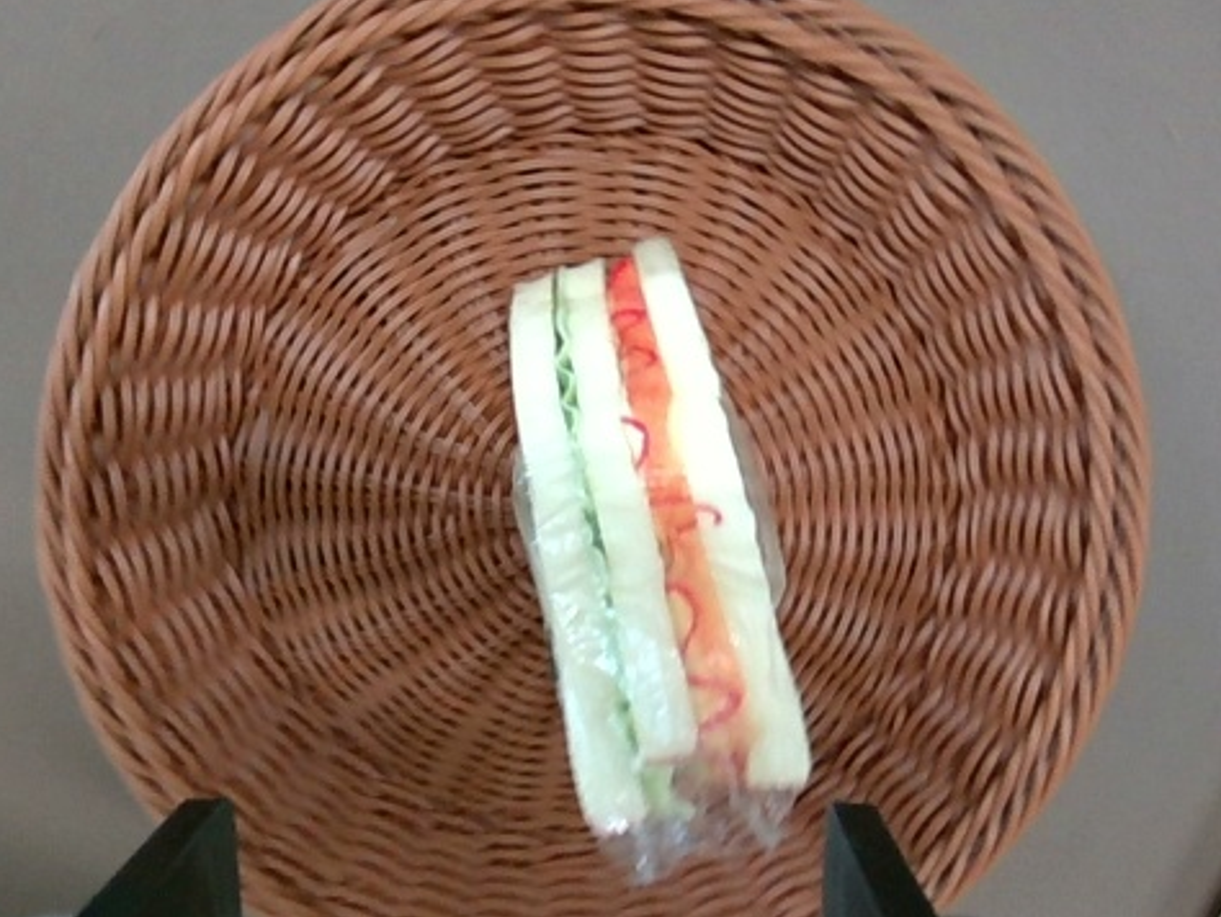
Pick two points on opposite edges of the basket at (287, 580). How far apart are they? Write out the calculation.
Physical size: about 28.8 cm
Opposite edges: (207, 91), (985, 869)
Size in pixels = sqrt((985 - 207)^2 + (869 - 91)^2) = 1100 px
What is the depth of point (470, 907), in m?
0.304
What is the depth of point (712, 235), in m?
0.289
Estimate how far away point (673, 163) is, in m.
0.287
